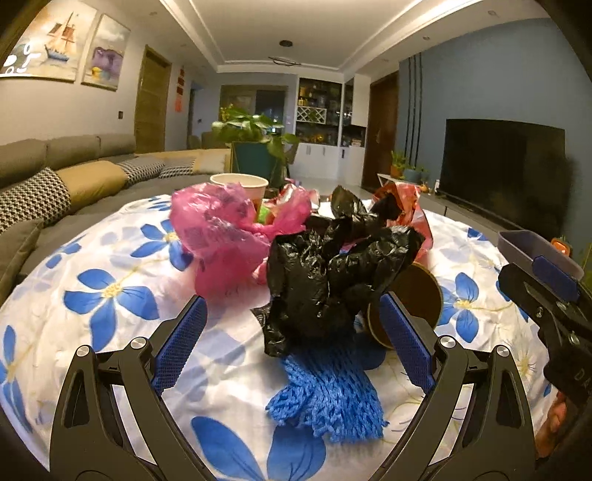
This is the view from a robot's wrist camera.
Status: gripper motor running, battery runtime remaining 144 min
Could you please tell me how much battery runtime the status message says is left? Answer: The status message says 144 minutes of battery runtime remain.
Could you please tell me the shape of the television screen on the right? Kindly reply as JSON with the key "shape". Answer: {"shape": "rectangular"}
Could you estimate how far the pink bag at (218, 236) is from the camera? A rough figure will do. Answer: 172 millimetres
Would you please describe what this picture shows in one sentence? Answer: Two gripper jaws with blue pads reach toward a cluttered table with a floral cover, holding plastic bags and a blue shaggy cloth, in a living room with a sofa and a television.
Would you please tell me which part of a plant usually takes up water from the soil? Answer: The roots
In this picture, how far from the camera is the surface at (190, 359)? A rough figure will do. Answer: 131 millimetres
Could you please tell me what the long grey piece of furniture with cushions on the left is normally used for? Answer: It is normally used for sitting or lounging on.
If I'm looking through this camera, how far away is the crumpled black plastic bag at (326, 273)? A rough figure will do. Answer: 142 millimetres
